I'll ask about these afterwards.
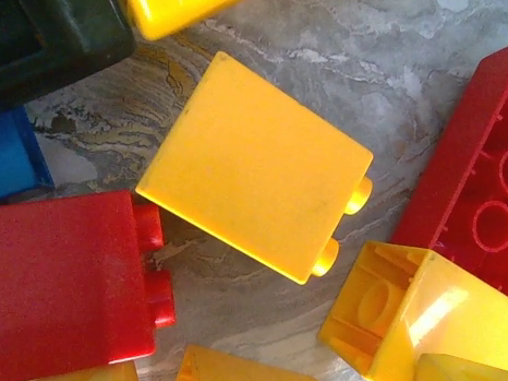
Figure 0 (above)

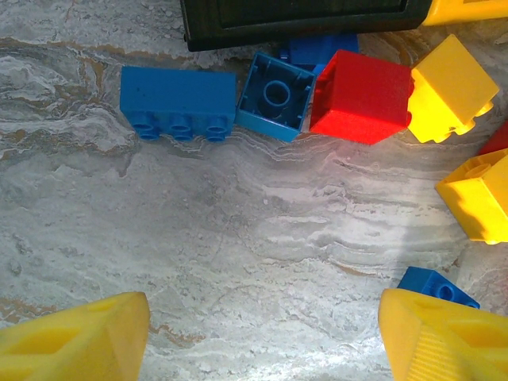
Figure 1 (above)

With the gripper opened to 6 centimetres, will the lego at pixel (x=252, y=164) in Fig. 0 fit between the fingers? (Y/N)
Y.

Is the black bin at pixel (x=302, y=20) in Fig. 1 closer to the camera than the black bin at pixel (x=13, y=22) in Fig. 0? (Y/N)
N.

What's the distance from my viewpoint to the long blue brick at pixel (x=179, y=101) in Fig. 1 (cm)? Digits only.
13.1

